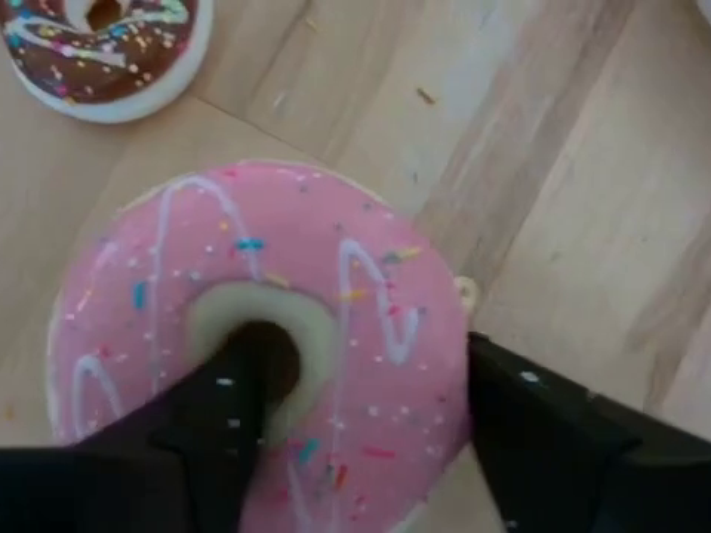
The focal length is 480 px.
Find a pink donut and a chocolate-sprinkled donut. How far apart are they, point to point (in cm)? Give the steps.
Pink donut: at (267, 341), depth ≈ 9.1 cm
Chocolate-sprinkled donut: at (104, 43), depth ≈ 10.0 cm
Offset across the image ≈ 7.0 cm
Depth offset = 10.0 - 9.1 = 0.9 cm
Distance = √(offset across the image² + depth offset²) = √(7.0² + 0.9²) = 7.1 cm
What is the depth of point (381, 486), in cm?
8.1
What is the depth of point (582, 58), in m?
0.116
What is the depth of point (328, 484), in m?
0.081
